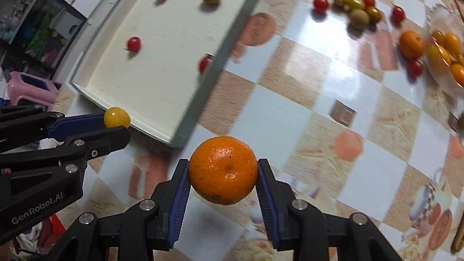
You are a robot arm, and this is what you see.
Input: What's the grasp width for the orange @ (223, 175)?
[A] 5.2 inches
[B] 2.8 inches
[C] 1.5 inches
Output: C
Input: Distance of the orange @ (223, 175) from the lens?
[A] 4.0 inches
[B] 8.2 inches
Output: A
